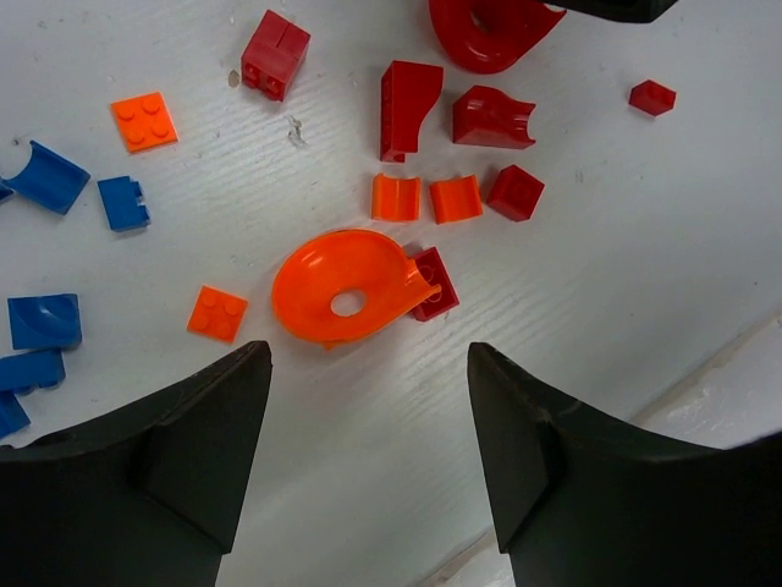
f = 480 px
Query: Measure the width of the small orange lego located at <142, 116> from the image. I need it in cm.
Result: 1.6
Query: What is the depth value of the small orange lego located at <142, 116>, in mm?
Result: 156
